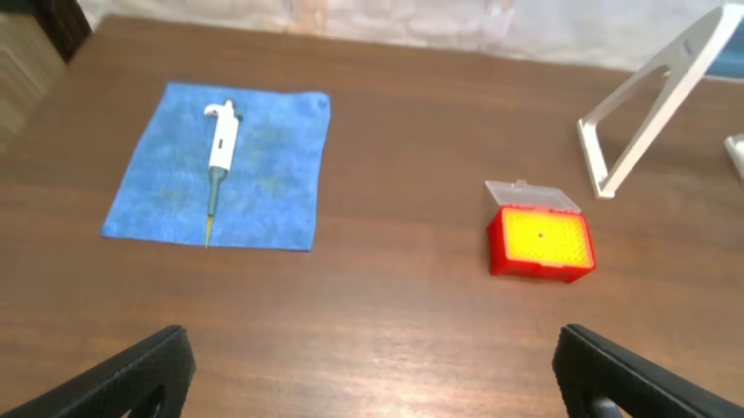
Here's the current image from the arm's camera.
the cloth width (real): 0.300 m
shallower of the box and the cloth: The box
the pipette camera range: 0.591 m
